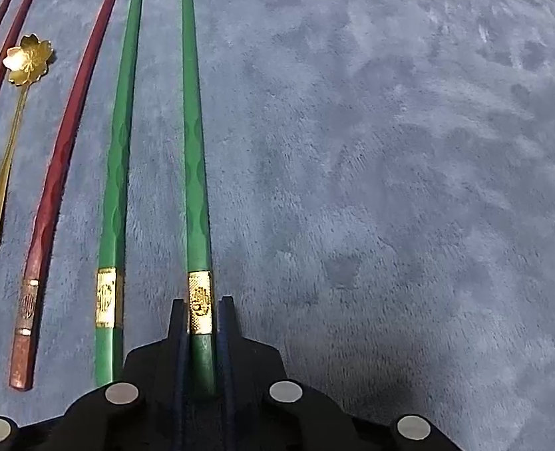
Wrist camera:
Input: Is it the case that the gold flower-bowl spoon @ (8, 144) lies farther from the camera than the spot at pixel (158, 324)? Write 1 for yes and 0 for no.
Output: 1
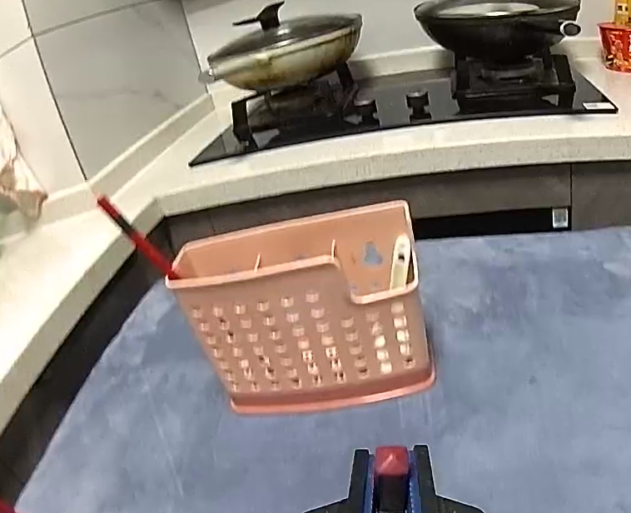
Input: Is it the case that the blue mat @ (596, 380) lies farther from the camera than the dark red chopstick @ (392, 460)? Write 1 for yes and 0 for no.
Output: 1
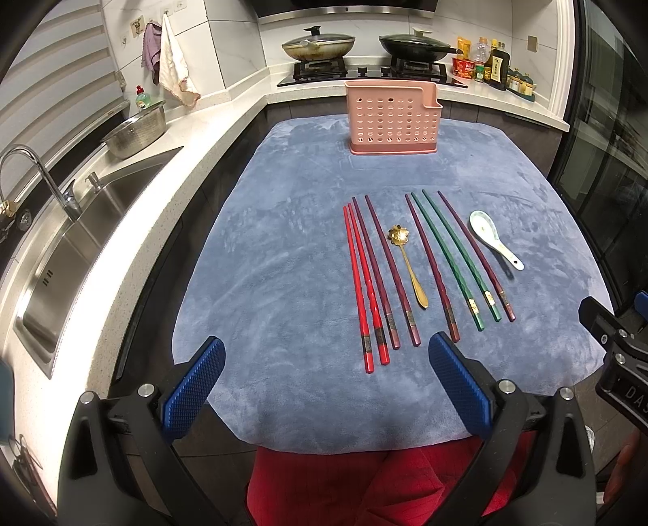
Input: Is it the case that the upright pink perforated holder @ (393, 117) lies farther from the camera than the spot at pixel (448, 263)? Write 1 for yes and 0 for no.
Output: 1
